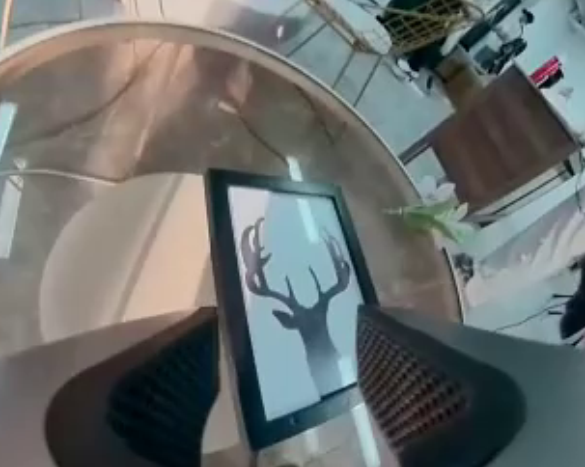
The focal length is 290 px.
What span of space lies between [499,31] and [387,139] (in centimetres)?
383.4

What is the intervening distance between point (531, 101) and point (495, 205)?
49.6cm

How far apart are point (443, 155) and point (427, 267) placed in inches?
42.60

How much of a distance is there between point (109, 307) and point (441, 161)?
4.627 feet

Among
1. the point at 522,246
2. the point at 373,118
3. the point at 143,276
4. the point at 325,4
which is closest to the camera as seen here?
the point at 143,276

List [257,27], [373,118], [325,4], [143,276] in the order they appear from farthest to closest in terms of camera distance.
[373,118] → [257,27] → [325,4] → [143,276]

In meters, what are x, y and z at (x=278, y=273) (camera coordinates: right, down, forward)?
(-0.011, 0.032, 0.241)

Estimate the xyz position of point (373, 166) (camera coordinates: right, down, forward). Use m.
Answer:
(0.139, -0.110, 0.479)

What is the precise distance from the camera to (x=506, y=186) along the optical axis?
107.5cm

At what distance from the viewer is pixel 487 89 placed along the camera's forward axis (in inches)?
42.00

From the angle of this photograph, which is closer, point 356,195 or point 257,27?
point 356,195

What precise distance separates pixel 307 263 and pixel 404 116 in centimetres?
196.3

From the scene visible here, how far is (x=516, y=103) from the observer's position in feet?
3.202

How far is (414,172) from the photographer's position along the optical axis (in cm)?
150.4

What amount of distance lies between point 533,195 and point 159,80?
179.6cm

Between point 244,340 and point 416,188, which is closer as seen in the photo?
point 244,340

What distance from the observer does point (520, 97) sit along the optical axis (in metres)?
0.956

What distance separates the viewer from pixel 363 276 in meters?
0.290

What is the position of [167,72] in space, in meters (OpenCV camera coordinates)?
(-0.177, -0.217, 0.343)

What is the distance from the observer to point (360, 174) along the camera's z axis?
0.492 m

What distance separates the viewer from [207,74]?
14.54 inches

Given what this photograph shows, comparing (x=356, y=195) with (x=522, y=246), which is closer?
(x=356, y=195)

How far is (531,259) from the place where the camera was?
3.079 feet
